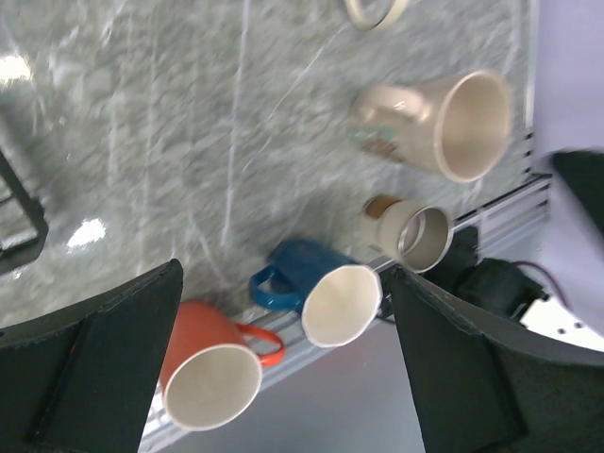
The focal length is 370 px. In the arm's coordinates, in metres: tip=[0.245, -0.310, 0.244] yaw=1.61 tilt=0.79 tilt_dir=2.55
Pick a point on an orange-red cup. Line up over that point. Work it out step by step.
Orange-red cup: at (210, 377)
Going straight down, the gripper lands at: (169, 188)
Error right in the image: about 0.014 m
Error up in the image: about -0.177 m
Image right, in the arm's axes = (cos(yaw), sin(yaw)) = (cos(1.61), sin(1.61)) = (-0.039, 0.999)
Image up, in the arm's axes = (-sin(yaw), cos(yaw)) = (-0.999, -0.039)
Move = error right * image right + error up * image up = 0.014 * (-0.039, 0.999) + (-0.177) * (-0.999, -0.039) = (0.176, 0.021) m
Goal = tip + move = (0.245, -0.310) + (0.176, 0.021) = (0.421, -0.289) m
Distance to move = sqrt(0.176^2 + 0.021^2) = 0.177 m
Lined up before the move (within 0.02 m)? 0.177 >= 0.02, so no
